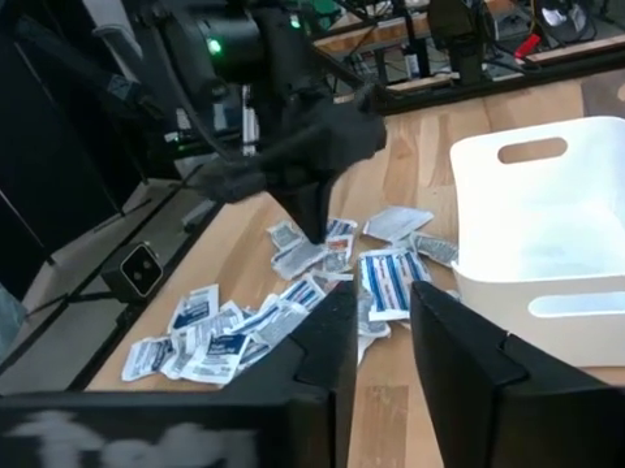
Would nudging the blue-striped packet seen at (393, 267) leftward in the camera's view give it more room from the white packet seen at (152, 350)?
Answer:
No.
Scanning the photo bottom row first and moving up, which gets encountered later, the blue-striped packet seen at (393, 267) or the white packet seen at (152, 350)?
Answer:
The blue-striped packet.
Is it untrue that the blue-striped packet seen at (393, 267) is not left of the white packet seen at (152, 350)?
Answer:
No.
